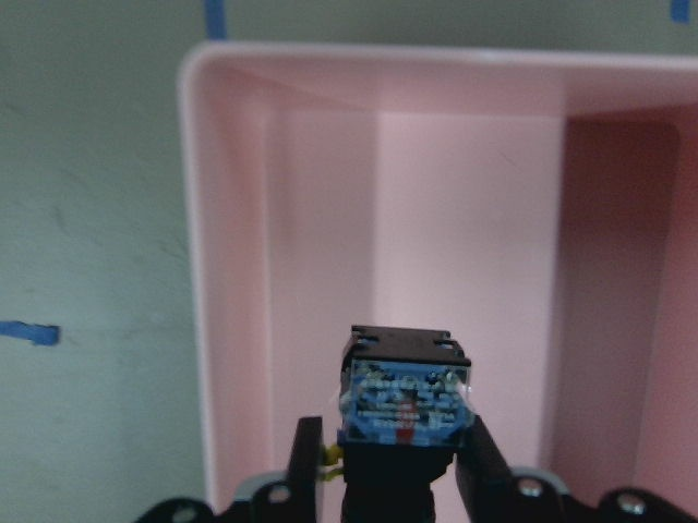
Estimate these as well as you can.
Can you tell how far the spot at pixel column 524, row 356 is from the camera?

0.307 m

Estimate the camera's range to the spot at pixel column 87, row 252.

0.297 m

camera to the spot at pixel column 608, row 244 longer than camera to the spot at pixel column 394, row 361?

yes

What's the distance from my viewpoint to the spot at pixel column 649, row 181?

0.290 m

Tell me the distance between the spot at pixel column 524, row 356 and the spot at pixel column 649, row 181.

0.124 m

